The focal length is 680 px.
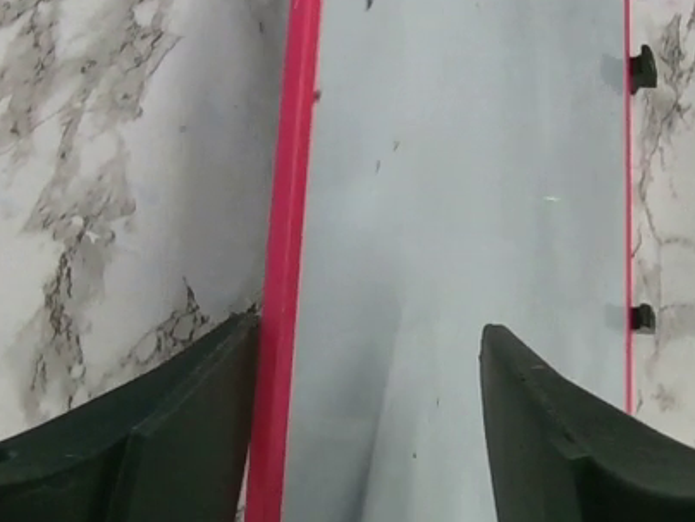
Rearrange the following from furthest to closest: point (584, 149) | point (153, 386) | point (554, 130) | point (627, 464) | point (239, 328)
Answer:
point (584, 149) → point (554, 130) → point (239, 328) → point (153, 386) → point (627, 464)

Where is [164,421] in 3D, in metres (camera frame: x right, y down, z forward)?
(-0.025, 0.022, 0.092)

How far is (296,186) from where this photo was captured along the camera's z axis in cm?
14.8

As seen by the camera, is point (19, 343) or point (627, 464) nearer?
point (627, 464)

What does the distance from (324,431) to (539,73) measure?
19.0cm

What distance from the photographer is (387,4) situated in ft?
0.614

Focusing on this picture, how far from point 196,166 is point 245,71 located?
55mm

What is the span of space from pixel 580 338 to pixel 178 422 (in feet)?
0.804

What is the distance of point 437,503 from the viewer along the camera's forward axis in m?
0.192

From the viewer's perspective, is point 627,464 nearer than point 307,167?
Yes

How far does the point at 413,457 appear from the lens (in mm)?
184

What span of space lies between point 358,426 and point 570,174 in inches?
7.37

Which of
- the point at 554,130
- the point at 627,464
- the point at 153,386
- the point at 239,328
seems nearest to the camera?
the point at 627,464

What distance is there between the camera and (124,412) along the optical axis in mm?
94

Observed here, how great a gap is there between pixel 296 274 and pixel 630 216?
0.989 ft

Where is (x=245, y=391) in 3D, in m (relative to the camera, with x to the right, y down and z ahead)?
(-0.020, 0.026, 0.136)

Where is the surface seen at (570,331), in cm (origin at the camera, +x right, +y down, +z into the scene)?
(9.9, 3.1, 29.4)

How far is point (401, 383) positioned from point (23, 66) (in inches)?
9.41

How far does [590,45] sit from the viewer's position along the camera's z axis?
1.089ft

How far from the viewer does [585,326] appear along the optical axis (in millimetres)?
312

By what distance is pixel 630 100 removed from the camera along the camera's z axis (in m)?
0.394

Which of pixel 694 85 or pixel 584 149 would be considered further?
pixel 694 85

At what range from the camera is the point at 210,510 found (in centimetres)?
11.5
